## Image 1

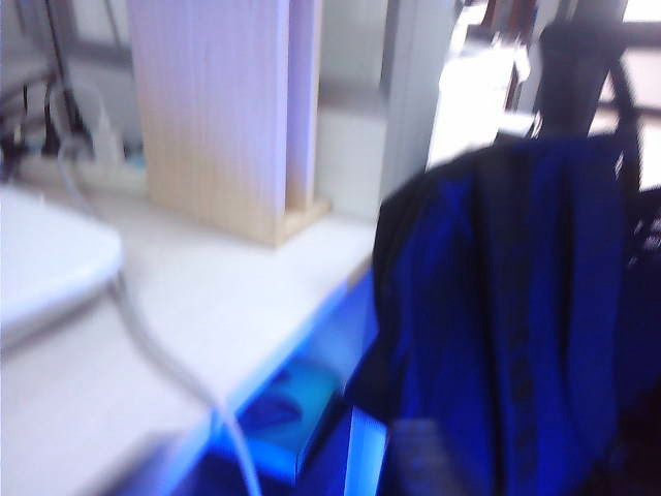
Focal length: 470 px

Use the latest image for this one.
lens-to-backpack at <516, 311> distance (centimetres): 40.2
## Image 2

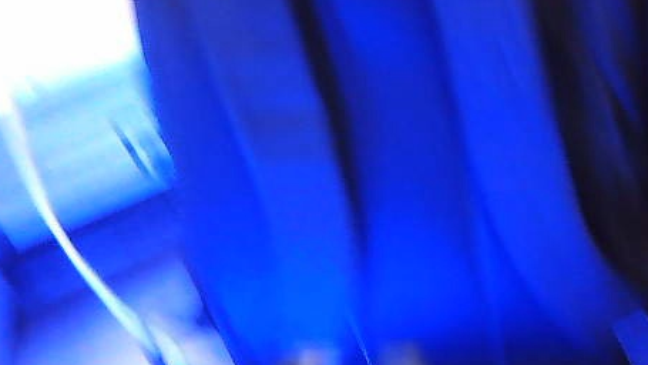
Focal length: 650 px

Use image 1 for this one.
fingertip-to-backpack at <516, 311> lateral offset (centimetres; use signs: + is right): +15.8
